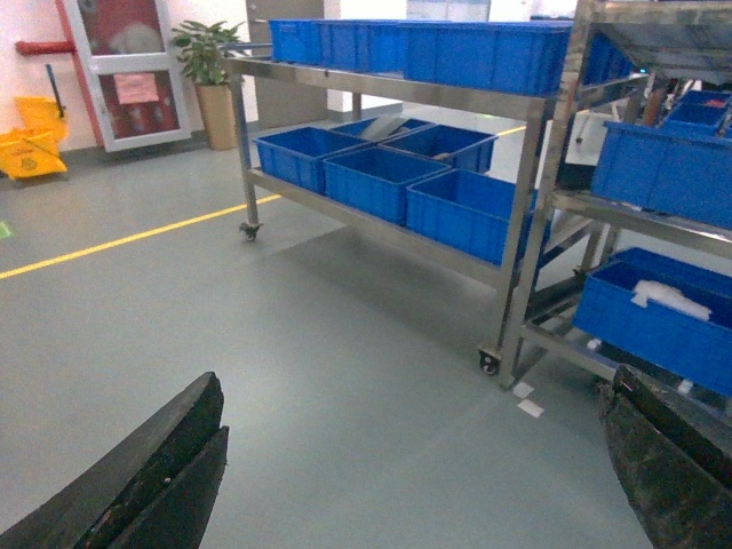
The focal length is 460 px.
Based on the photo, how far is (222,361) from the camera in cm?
162.9

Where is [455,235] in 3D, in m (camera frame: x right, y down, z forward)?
(0.265, -0.167, 1.539)

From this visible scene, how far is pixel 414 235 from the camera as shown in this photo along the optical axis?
164.6cm

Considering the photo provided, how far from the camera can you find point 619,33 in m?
1.020

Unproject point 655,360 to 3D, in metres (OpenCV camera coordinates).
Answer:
(0.747, 0.203, 1.226)

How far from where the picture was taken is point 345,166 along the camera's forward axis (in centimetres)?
199.9

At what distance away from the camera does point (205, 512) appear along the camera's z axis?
0.304 ft

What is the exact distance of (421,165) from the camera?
1914mm

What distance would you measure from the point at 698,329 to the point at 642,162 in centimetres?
44.2

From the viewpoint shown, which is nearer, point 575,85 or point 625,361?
point 575,85

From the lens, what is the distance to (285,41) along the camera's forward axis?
1999 mm

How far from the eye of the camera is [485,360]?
1.568 meters

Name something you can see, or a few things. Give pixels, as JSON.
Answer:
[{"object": "potted plant", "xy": [208, 69]}]

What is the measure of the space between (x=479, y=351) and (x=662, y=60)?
98.8cm

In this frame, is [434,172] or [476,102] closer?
[476,102]

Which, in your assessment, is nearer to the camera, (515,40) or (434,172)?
(515,40)

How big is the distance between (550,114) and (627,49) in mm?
267

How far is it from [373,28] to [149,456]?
1.804 metres
